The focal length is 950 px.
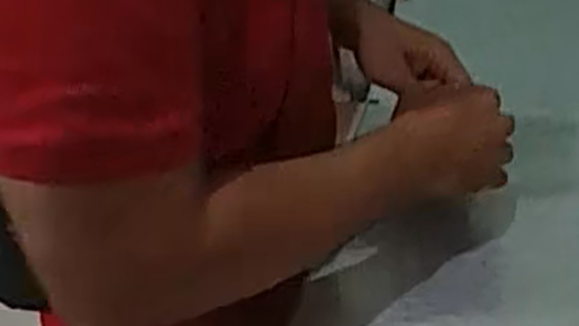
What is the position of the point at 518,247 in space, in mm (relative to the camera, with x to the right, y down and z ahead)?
(185, 69, 755)

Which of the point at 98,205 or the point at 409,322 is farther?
the point at 409,322

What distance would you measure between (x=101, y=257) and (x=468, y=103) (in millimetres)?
284

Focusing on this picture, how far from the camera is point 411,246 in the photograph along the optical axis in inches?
29.90

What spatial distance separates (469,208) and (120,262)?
0.316 metres

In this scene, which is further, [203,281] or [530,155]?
[530,155]

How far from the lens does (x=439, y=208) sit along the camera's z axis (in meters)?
0.743

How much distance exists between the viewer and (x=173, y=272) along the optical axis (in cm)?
55.2

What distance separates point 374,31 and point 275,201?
0.905ft

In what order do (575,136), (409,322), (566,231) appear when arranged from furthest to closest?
(575,136), (566,231), (409,322)

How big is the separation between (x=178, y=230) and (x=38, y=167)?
0.099 m

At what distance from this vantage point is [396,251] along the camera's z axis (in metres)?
0.760

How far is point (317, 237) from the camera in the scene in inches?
23.64

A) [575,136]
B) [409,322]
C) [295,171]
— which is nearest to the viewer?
[295,171]

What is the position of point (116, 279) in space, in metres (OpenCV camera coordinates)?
(-0.099, 0.067, 0.563)

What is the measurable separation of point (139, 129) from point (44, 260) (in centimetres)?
10.3

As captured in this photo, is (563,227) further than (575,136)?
No

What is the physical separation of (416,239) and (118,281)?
281 millimetres

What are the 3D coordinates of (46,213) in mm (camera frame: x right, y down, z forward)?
(-132, 28, 537)

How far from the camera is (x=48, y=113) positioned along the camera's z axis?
538 mm

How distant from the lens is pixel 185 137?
0.533 m

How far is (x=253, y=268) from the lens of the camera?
57.4 centimetres

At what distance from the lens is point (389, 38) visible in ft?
2.701
